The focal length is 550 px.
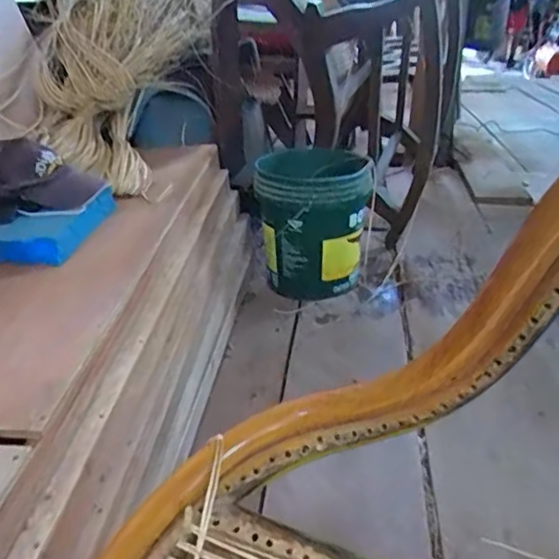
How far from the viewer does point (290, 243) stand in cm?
138.4

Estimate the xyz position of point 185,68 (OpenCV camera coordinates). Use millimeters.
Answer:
(-270, -607, 1585)

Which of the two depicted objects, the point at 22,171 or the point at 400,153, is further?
the point at 400,153

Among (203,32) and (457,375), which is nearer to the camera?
(457,375)

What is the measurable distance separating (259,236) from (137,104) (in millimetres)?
473

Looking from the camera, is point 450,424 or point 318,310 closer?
point 450,424

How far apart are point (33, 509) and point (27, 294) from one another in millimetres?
427

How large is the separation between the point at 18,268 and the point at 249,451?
0.660 metres

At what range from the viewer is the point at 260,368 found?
1210 millimetres

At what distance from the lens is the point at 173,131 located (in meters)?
1.633

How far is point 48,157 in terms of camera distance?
1057 millimetres

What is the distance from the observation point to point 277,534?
40.1 cm

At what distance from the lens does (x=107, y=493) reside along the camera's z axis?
675mm

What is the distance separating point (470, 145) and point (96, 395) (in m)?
2.429

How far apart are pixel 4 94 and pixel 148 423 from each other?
2.801 ft

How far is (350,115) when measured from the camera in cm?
191.0

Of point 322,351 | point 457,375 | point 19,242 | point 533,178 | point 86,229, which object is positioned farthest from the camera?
point 533,178

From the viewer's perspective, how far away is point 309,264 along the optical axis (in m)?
1.392

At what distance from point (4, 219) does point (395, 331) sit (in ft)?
2.763

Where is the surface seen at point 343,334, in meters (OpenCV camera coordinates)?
(0.148, 0.128, 1.279)

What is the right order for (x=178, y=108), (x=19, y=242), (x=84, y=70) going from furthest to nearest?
1. (x=178, y=108)
2. (x=84, y=70)
3. (x=19, y=242)

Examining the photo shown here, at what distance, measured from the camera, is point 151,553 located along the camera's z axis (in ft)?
1.242

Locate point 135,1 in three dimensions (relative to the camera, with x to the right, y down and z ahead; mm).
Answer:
(-436, -841, 1666)
